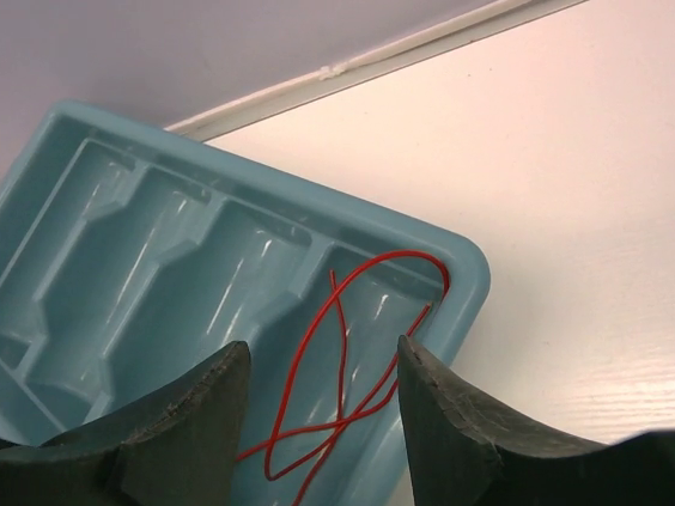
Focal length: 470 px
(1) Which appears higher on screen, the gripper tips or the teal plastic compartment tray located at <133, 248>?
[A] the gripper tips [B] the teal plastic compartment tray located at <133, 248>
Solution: [B]
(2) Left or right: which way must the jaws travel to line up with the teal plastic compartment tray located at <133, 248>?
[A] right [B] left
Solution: [B]
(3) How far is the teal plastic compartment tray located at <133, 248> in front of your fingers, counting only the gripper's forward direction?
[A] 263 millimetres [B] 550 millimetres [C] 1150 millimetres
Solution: [A]
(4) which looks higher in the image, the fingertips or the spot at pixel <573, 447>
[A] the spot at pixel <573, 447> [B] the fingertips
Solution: [B]
